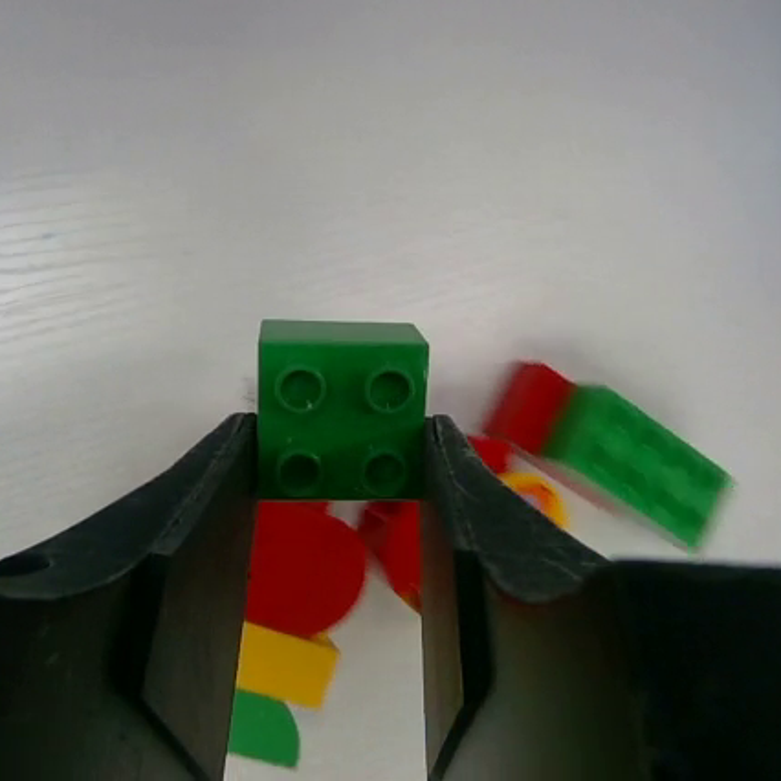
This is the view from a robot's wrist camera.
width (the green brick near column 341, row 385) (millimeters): 29
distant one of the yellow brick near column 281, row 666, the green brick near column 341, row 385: yellow brick
